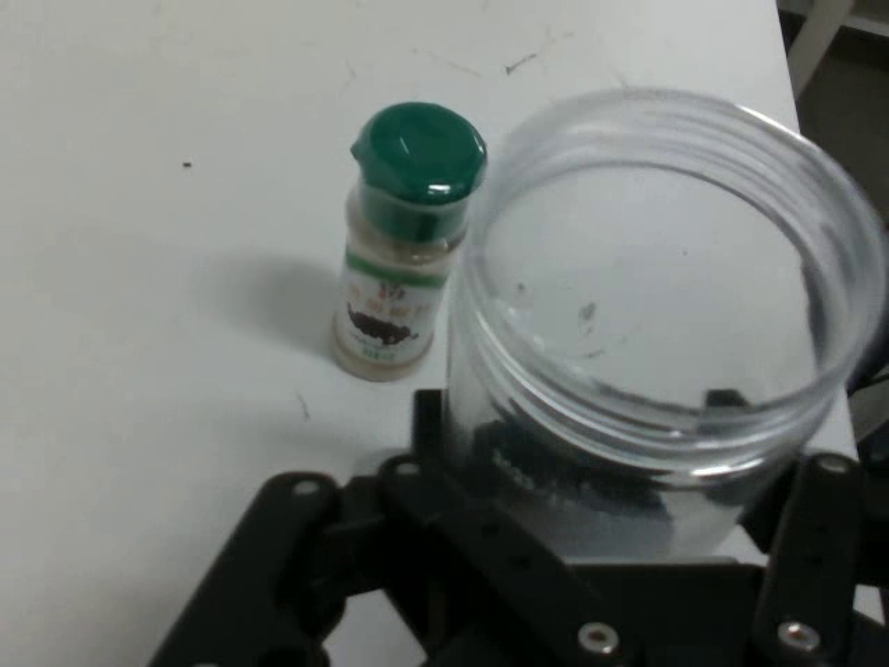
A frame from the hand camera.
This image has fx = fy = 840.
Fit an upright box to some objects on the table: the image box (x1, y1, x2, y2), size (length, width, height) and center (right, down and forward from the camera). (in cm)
1. green-capped spice bottle: [333, 103, 486, 381]; [3.7, 3.4, 10.3]; [-1.4, -2.2, 27.4] cm

